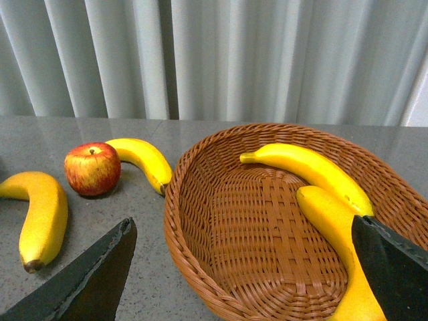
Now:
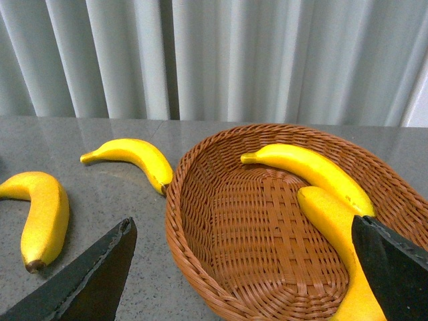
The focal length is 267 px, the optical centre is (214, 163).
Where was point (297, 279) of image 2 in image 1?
[296, 278]
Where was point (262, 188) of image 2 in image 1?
[261, 187]
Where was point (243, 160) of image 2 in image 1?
[242, 159]
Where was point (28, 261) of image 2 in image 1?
[26, 260]
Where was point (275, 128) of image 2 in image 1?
[274, 128]
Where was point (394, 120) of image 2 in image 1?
[394, 119]
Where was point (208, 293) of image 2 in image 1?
[207, 293]
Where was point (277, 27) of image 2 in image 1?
[276, 27]
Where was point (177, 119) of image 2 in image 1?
[176, 119]
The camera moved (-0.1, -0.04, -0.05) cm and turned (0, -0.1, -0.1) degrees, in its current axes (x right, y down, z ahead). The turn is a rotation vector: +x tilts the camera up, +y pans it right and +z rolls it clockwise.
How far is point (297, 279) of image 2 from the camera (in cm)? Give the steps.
In image 1: (296, 278)
Lens distortion: small
Without the rotation = (296, 278) rotated by (0, 0.1, 0.1) degrees = (296, 278)
Disparity in x = 296 - 297 = -1 px, too small to triangulate
Depth ≈ 25.1 cm
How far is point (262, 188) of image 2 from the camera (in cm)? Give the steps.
In image 1: (261, 187)
Lens distortion: small
Without the rotation = (261, 187) rotated by (0, 0.1, 0.1) degrees = (261, 187)
Disparity in x = 261 - 262 = -1 px, too small to triangulate
Depth ≈ 37.6 cm
